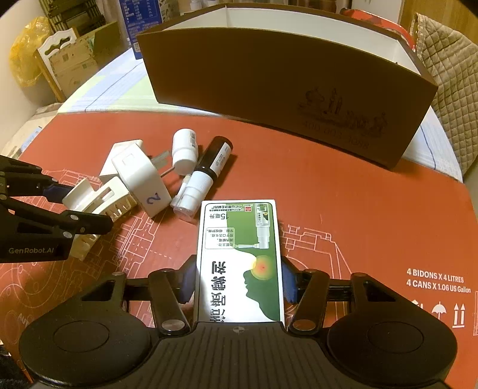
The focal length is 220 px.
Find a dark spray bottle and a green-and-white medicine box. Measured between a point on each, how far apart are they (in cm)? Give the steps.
Dark spray bottle: at (209, 168), depth ≈ 19.9 cm
Green-and-white medicine box: at (239, 260), depth ≈ 12.6 cm
Gap across the image ≈ 7.1 cm
Depth gap = 19.9 − 12.6 = 7.3 cm
Total distance = √(gap across the image² + depth gap²) = √(7.1² + 7.3²) = 10.2 cm
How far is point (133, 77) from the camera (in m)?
0.372
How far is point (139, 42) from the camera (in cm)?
20.9
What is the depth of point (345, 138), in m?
0.216
